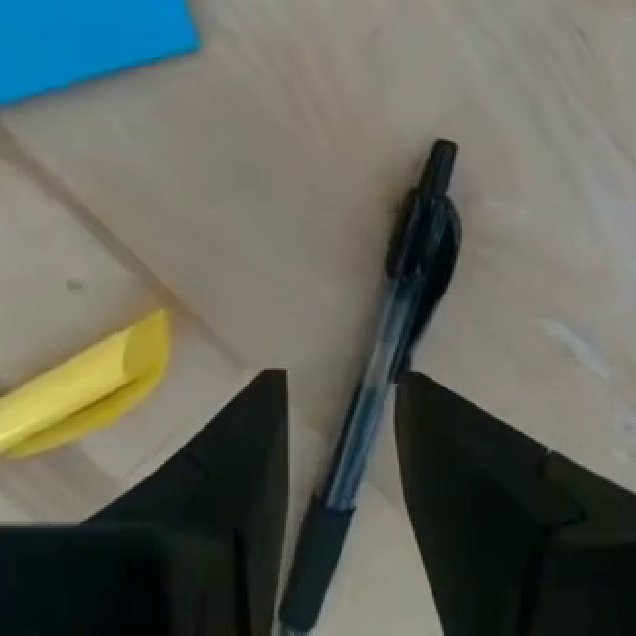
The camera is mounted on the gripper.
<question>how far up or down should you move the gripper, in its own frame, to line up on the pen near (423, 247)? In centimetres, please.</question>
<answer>up 1.6</answer>
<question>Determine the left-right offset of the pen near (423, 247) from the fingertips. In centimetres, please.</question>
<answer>right 2.1</answer>
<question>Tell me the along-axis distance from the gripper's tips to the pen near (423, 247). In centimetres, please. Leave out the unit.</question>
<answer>3.4</answer>
